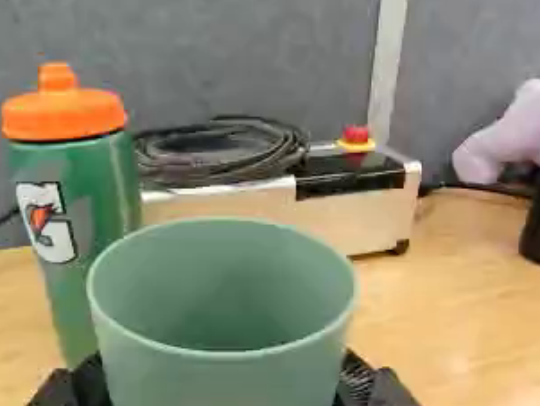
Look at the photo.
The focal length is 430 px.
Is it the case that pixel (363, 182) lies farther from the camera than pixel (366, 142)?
no
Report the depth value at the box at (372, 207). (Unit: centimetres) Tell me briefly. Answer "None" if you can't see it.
The distance from the camera to the box at (372, 207) is 46.8 cm.
